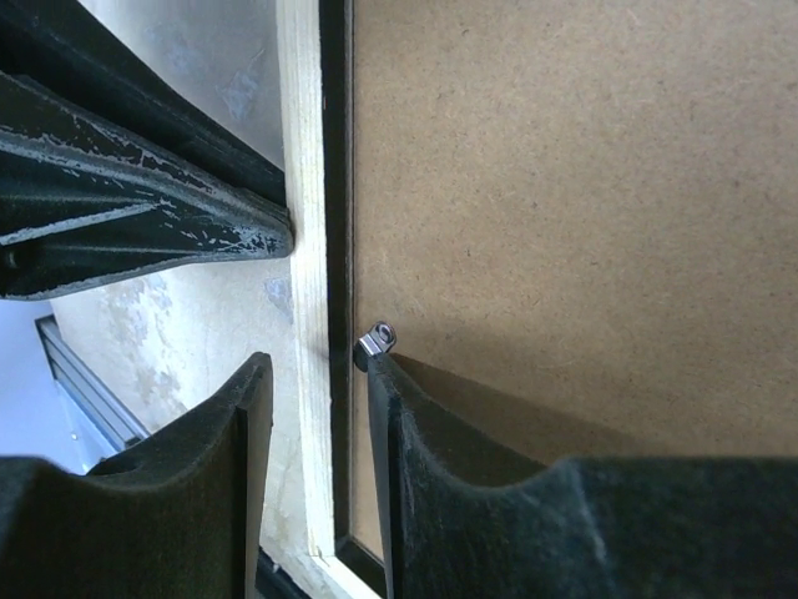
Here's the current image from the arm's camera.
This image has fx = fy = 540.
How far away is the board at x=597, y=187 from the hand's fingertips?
Around 8.3 cm to the board at x=597, y=187.
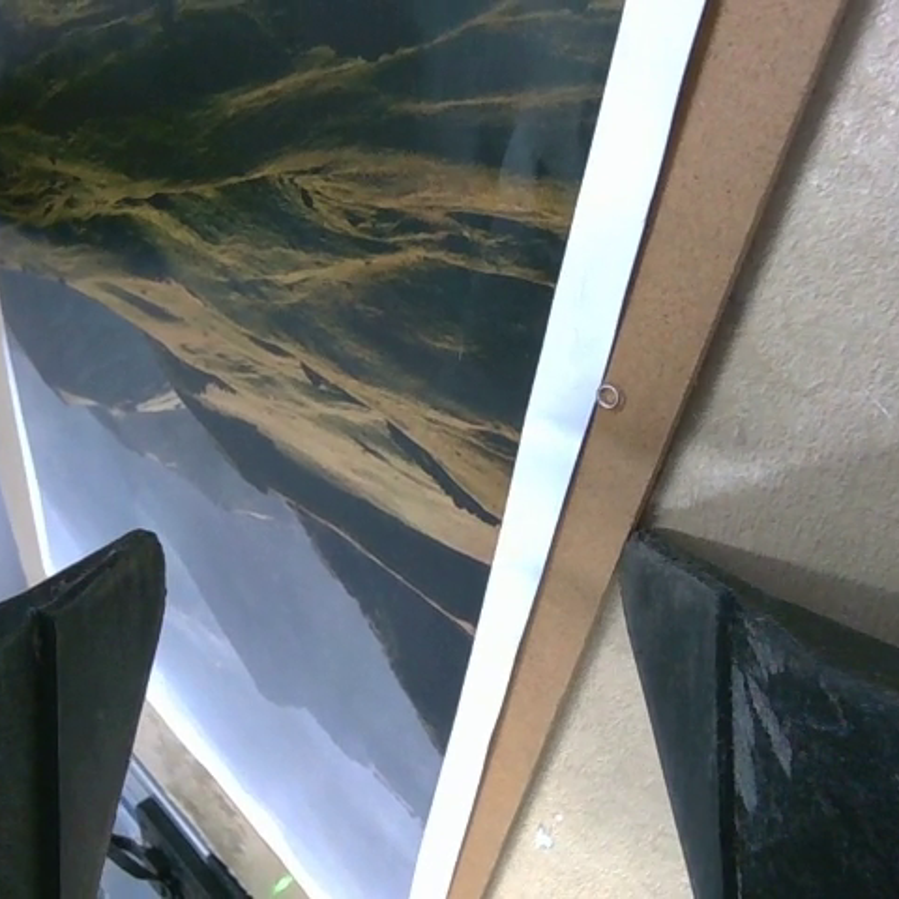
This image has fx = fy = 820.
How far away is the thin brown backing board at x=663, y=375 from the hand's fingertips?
Around 5.6 cm to the thin brown backing board at x=663, y=375.
